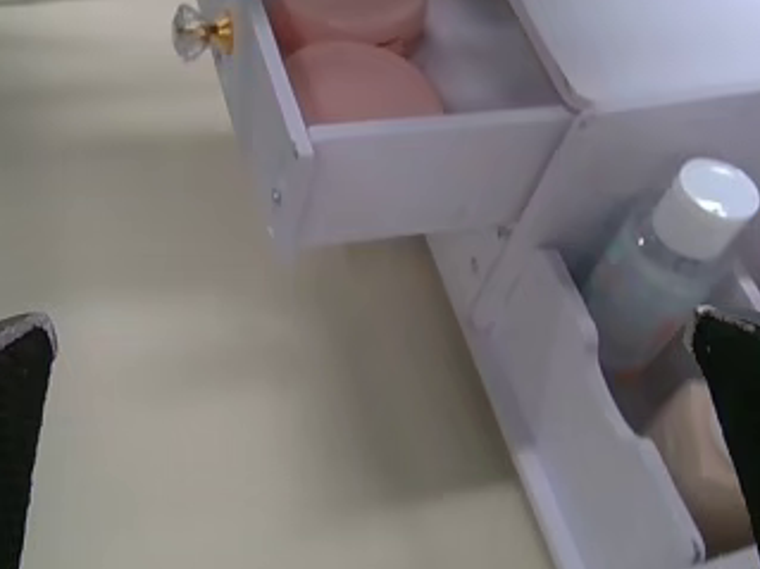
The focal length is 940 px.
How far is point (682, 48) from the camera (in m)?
0.28
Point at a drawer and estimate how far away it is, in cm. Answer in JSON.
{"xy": [458, 170], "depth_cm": 26.6}
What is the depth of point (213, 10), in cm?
32.3
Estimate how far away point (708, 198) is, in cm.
25.2
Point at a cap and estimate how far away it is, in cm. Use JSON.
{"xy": [711, 203], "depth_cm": 25.1}
